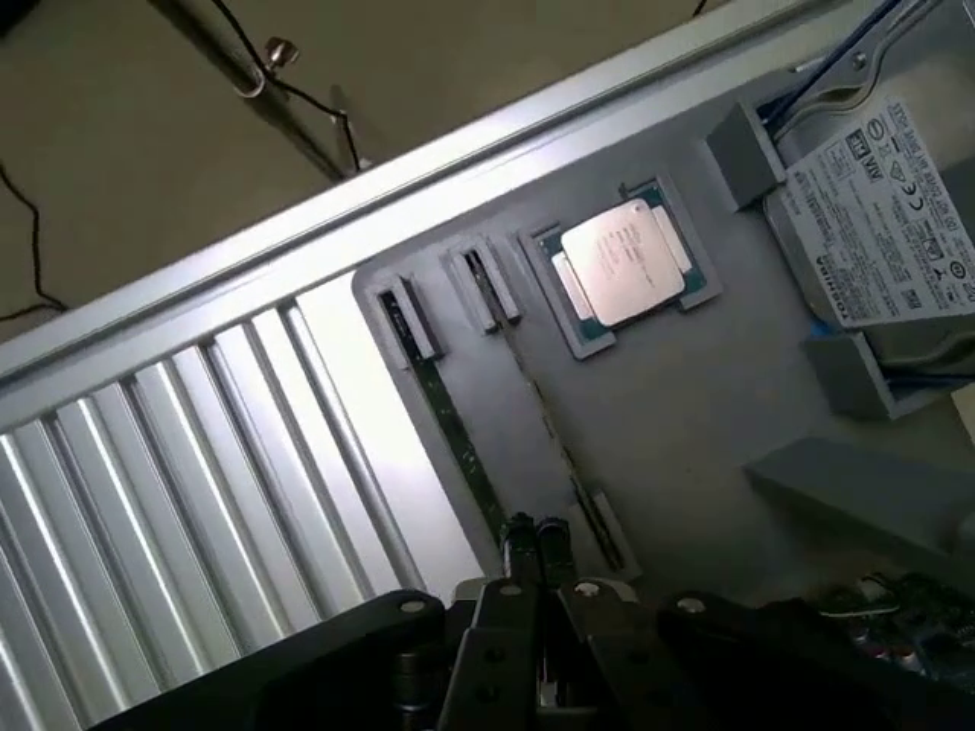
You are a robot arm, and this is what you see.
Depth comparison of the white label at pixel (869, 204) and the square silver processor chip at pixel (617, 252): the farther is the square silver processor chip.
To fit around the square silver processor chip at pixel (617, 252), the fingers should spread 1.7 inches.
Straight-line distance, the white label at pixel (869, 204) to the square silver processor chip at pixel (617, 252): 3.4 inches.
